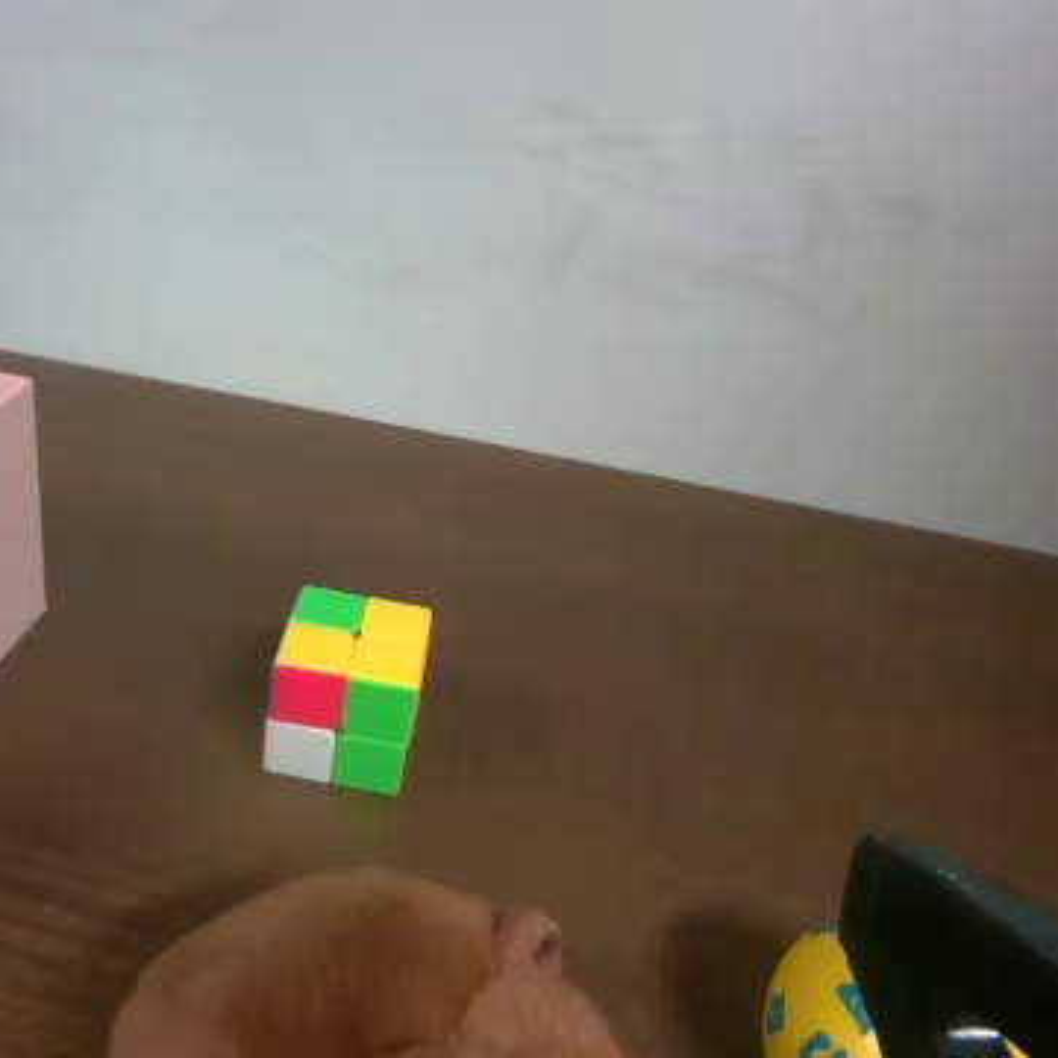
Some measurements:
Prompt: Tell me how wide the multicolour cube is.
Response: 4.9 cm.

